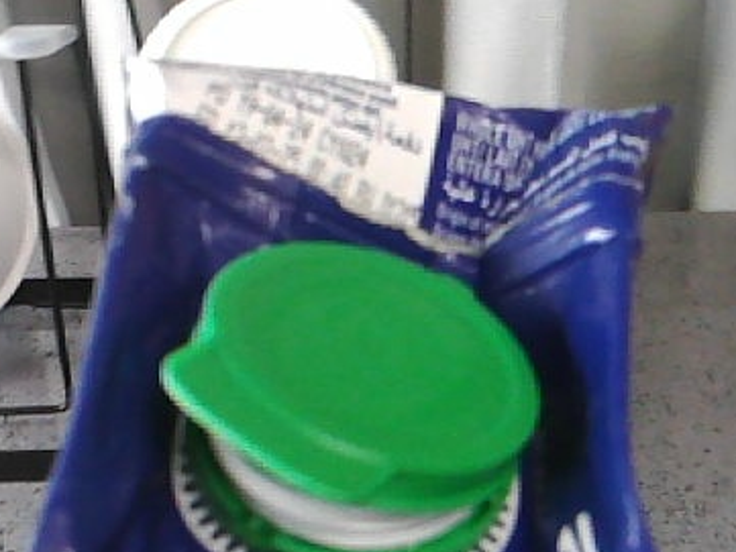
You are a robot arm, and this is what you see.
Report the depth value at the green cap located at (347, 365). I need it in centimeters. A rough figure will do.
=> 8 cm.
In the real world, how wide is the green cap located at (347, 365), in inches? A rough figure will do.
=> 1 in.
